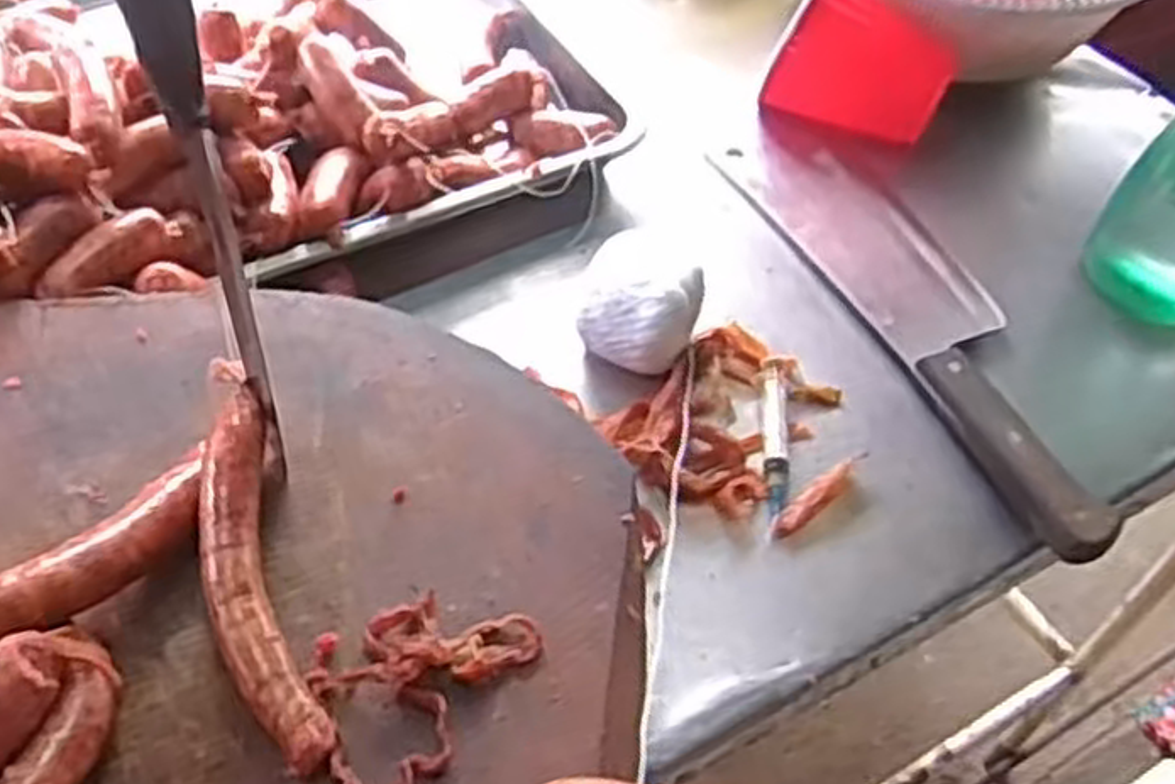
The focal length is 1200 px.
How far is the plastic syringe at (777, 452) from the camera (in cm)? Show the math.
Edge pixels: (765, 371), (774, 534)
Real size parallel to the image plane ≈ 8.7 cm
Apparent size = √((774 − 765)² + (534 − 371)²) = 163 px
Depth = focal length × real size / apparent size = 1200 × 8.7 / 163 = 64.0 cm
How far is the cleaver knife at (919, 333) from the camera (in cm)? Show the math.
Edge pixels: (757, 120), (1116, 538)
Real size parallel to the image plane ≈ 32.8 cm
Apparent size = √((1116 − 757)² + (538 − 120)²) = 551 px
Depth = focal length × real size / apparent size = 1200 × 32.8 / 551 = 71.4 cm
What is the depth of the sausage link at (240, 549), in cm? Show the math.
Edge pixels: (211, 366), (312, 775)
Real size parallel to the image plane ≈ 16.6 cm
Apparent size = √((312 − 211)² + (775 − 366)²) = 421 px
Depth = focal length × real size / apparent size = 1200 × 16.6 / 421 = 47.3 cm
